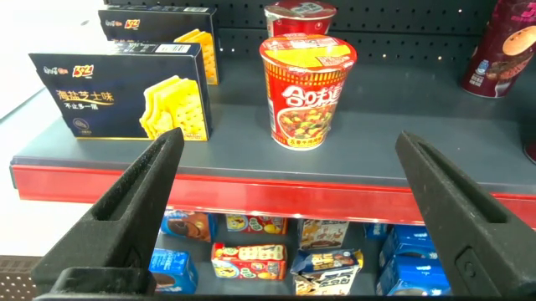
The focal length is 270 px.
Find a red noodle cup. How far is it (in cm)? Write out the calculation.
Position in the image: (295, 16)
Opposite edges: (266, 19), (333, 15)
Apparent size = √((333 - 266)² + (19 - 15)²) = 67 px
Actual size ≈ 8.5 cm
Depth = focal length × actual size / apparent size = 270 × 8.5 / 67 = 34.3 cm
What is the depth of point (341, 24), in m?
0.43
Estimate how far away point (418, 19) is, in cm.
41.8
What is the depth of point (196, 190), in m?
0.28
